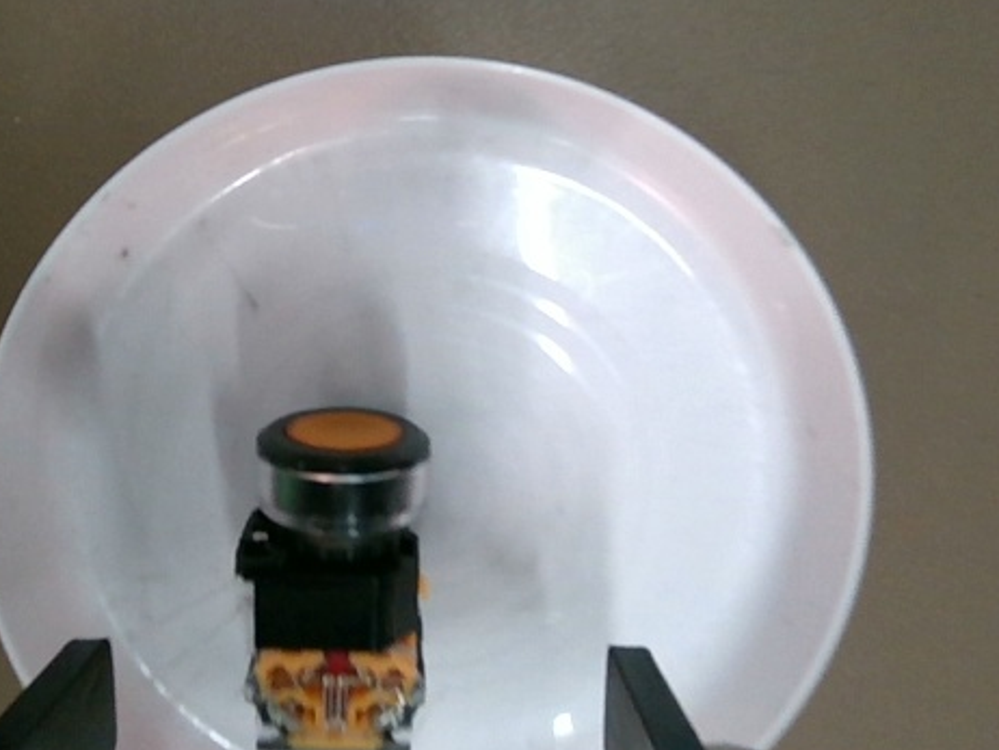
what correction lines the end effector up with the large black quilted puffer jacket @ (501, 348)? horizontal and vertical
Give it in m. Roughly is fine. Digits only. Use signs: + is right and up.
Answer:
not in the image
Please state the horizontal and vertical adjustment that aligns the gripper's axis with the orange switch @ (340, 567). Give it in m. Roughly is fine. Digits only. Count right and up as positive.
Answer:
[0.00, 0.02]
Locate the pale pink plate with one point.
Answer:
(699, 271)
